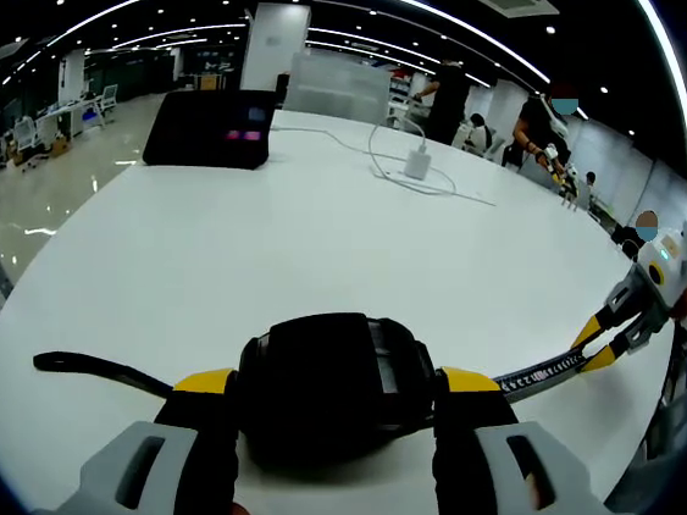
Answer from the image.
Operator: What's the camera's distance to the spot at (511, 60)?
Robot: About 331.0 cm from the camera.
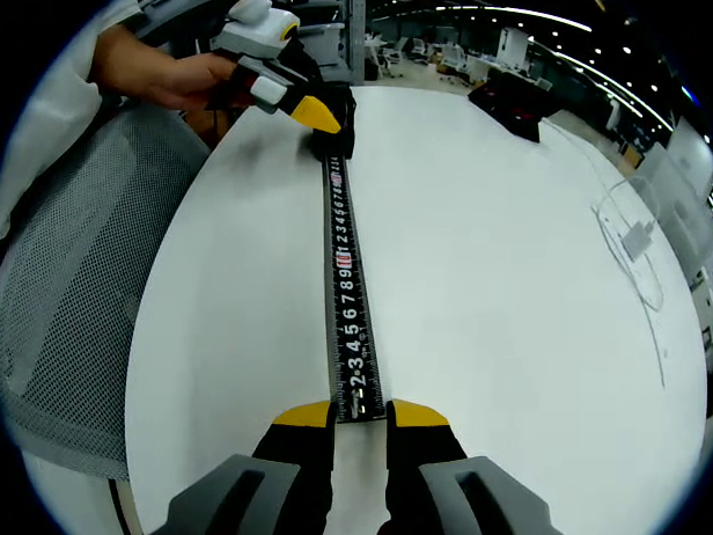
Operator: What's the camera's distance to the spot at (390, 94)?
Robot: About 42.0 cm from the camera.
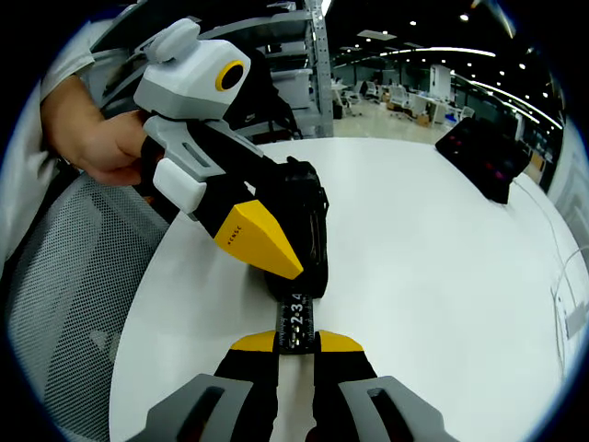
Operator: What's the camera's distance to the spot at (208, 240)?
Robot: About 21.2 cm from the camera.
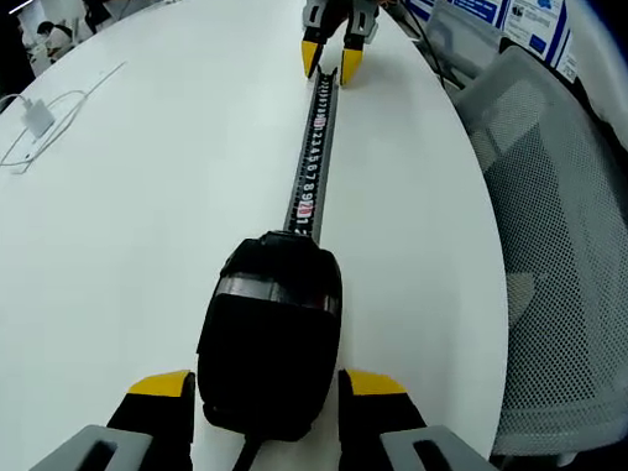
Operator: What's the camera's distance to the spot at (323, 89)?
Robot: About 26.8 cm from the camera.
